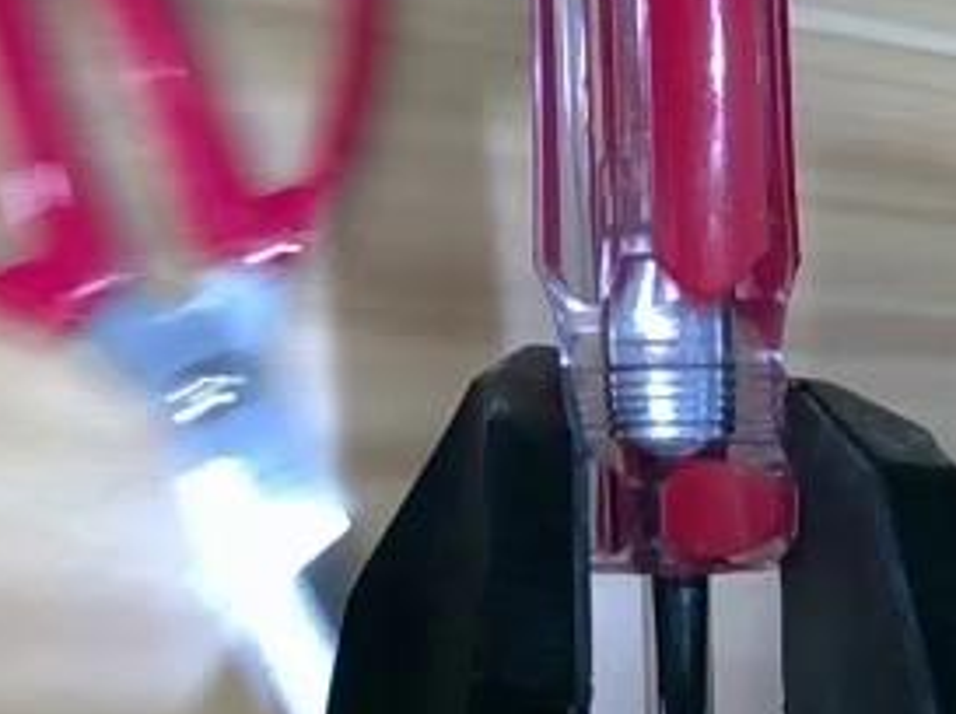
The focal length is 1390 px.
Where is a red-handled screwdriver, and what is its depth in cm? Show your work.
Pixel: (663, 22)
Opposite edges: (536, 202), (792, 196)
Apparent size = sqrt((792 - 536)^2 + (202 - 196)^2) = 256 px
Actual size ≈ 2.3 cm
Depth = focal length * actual size / apparent size = 1390 * 2.3 / 256 = 12.5 cm
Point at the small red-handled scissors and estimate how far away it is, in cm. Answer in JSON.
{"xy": [54, 92], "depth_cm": 18.6}
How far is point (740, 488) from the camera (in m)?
0.11
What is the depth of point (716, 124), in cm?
11.8
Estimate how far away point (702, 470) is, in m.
0.11
